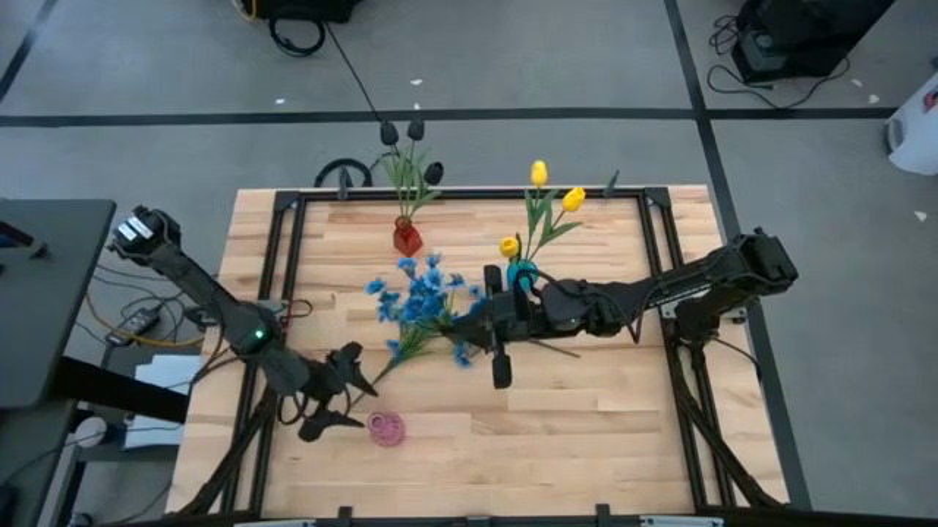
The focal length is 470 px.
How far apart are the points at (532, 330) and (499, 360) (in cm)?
6.9
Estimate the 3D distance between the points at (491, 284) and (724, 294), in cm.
40.6
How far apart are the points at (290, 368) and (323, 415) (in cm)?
12.3
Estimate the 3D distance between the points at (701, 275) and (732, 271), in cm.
3.9
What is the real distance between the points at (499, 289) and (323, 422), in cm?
37.4
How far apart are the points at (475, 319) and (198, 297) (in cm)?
44.5
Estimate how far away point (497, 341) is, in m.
0.71
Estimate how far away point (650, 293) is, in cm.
68.5
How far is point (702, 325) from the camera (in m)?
0.88
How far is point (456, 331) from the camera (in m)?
0.71
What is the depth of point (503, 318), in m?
0.65
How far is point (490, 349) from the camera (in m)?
0.70
